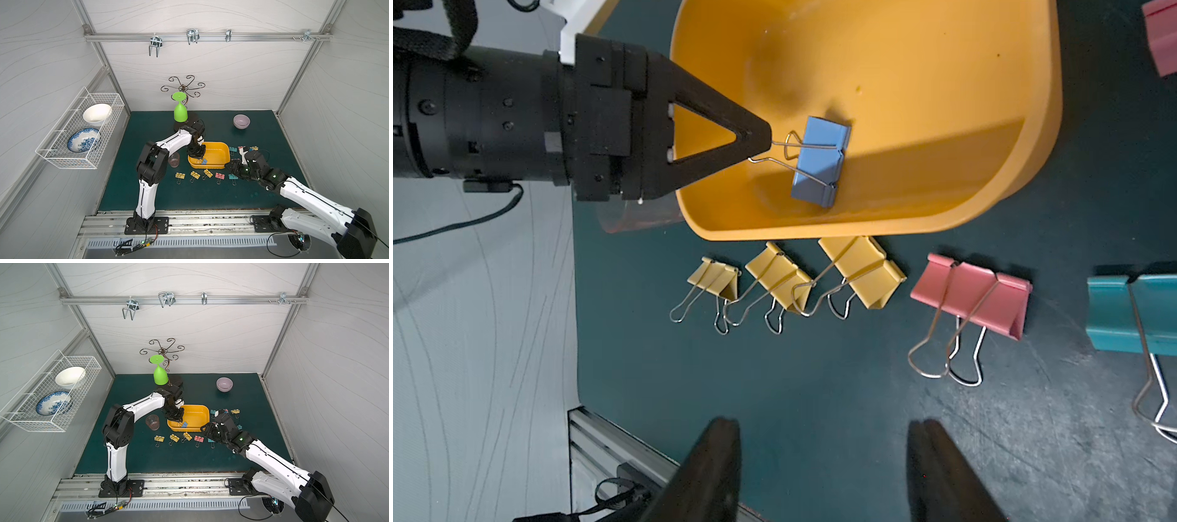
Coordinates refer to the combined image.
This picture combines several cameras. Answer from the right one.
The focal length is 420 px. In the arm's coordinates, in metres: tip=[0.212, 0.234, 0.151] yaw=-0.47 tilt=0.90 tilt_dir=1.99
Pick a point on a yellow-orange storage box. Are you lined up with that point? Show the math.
Yellow-orange storage box: pixel (915, 5)
Going straight down, the gripper lands at: (1024, 337)
Offset right in the image: about -0.053 m
Offset up in the image: about 0.165 m
Image right, in the arm's axes = (cos(yaw), sin(yaw)) = (cos(-0.47), sin(-0.47)) = (0.892, -0.453)
Image up, in the arm's axes = (-sin(yaw), cos(yaw)) = (0.453, 0.892)
Move = offset right * image right + offset up * image up = -0.053 * (0.892, -0.453) + 0.165 * (0.453, 0.892) = (0.027, 0.171) m
Target = tip + move = (0.212, 0.234) + (0.027, 0.171) = (0.239, 0.405) m
Length of the move = sqrt(0.027^2 + 0.171^2) = 0.173 m
Lined up (within 0.02 m)? 0.173 >= 0.02, so no
